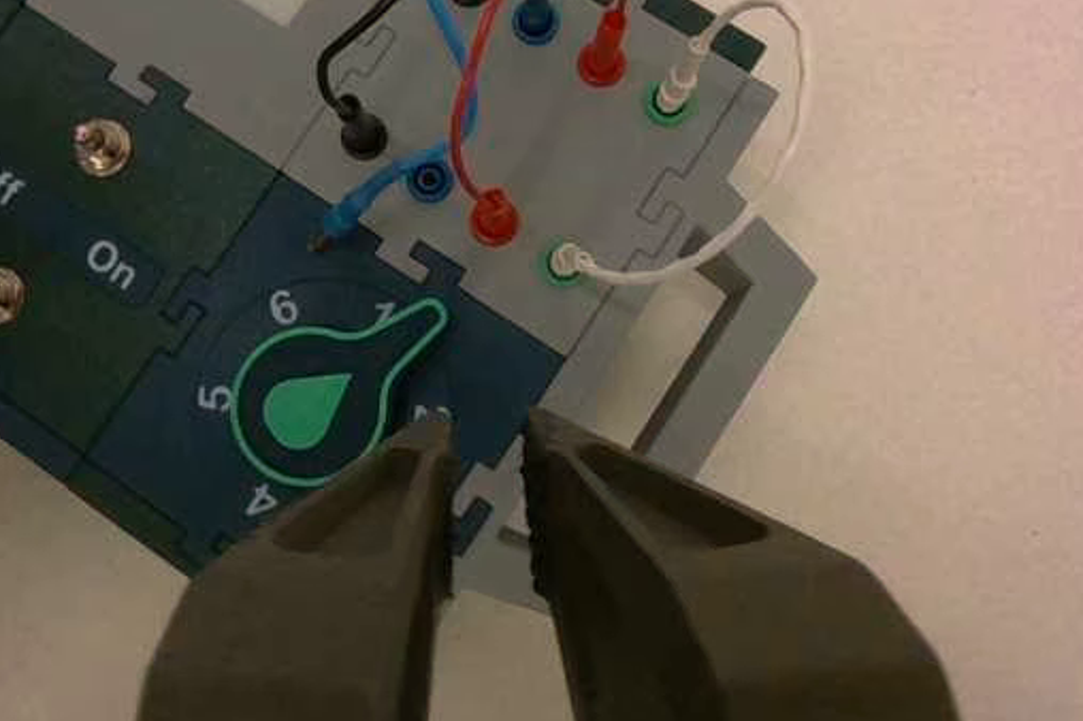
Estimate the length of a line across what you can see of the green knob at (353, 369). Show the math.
Physical size ≈ 6.5 cm
Endpoints: (239, 450), (445, 305)
Size in pixels = √((445 - 239)² + (450 - 305)²) = 252 px
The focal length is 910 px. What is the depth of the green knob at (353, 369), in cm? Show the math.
Distance = focal length × physical size / size in pixels = 910 × 6.5 / 252 = 23.5 cm
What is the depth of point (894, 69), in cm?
34.5
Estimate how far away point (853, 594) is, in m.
0.08
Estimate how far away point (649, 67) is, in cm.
26.3
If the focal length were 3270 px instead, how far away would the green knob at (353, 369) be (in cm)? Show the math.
Distance = focal length × physical size / size in pixels = 3270 × 6.5 / 252 = 84.3 cm
